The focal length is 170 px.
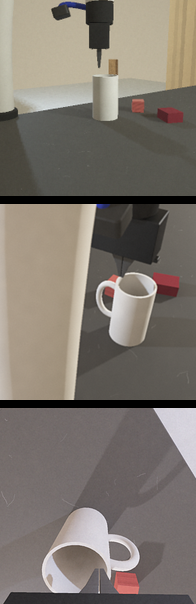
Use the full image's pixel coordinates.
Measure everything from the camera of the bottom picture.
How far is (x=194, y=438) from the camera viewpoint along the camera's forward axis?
830 millimetres

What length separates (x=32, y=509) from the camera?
0.265 m

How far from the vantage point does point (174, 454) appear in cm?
24.0

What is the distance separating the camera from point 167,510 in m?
0.261

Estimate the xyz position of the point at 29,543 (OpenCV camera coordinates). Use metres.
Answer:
(-0.110, 0.061, 0.281)

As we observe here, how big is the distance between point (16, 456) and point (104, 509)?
0.146 m

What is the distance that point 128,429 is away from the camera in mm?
232

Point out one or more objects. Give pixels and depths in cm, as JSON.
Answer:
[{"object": "mug", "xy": [81, 559], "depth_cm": 24.0}, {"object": "cube", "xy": [126, 583], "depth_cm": 26.6}]

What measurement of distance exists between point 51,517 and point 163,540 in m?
0.178

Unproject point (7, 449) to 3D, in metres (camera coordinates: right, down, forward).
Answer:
(-0.126, -0.078, 0.243)

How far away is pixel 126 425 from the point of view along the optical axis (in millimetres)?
231

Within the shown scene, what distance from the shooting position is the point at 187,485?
251mm

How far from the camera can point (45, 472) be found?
25.0 centimetres

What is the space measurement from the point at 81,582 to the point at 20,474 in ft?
0.558

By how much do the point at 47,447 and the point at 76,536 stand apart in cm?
14.0
